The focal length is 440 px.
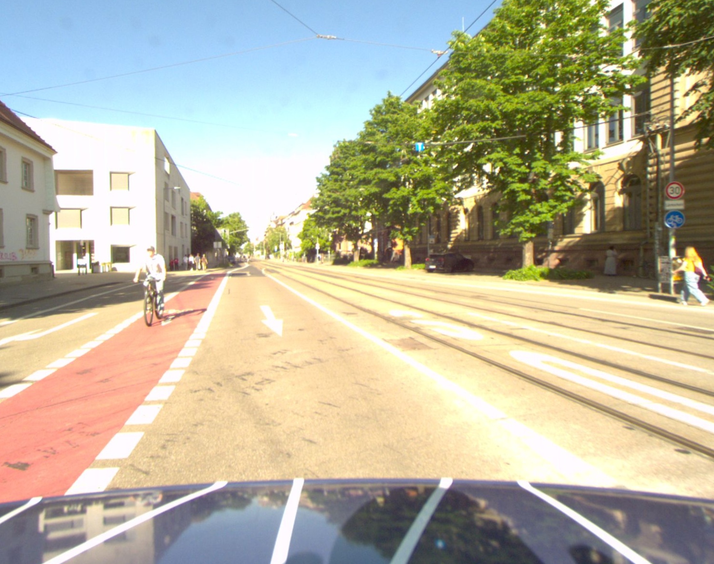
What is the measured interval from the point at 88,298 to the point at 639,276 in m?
25.6

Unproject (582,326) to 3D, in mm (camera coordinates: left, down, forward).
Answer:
(-4682, 918, 10150)

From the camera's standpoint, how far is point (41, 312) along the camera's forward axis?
42.1ft

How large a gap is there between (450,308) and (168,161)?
44.1 meters

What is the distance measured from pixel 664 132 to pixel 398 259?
39.2 metres

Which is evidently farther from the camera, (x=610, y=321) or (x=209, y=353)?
(x=610, y=321)

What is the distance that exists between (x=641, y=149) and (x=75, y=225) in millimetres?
42837

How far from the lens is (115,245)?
127 ft

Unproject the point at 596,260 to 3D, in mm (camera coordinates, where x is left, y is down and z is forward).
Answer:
(-13391, -1339, 27225)

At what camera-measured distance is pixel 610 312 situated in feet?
41.5

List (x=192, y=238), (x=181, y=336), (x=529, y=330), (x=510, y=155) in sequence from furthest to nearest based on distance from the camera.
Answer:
(x=192, y=238), (x=510, y=155), (x=529, y=330), (x=181, y=336)

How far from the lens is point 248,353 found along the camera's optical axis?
24.1 feet

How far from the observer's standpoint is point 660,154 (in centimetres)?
2201

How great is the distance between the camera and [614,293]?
57.8 ft

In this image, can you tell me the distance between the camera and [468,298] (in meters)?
16.2

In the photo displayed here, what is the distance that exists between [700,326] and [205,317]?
1134cm

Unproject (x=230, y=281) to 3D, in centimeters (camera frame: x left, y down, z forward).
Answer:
(784, -4, 2588)

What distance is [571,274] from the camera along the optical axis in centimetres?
2369

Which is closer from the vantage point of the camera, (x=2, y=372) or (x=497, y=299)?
(x=2, y=372)

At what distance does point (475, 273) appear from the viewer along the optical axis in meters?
32.6

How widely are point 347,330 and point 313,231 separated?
69.0 meters

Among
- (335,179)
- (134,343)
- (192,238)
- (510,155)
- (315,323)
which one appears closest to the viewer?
(134,343)

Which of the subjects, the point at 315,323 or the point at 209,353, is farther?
the point at 315,323
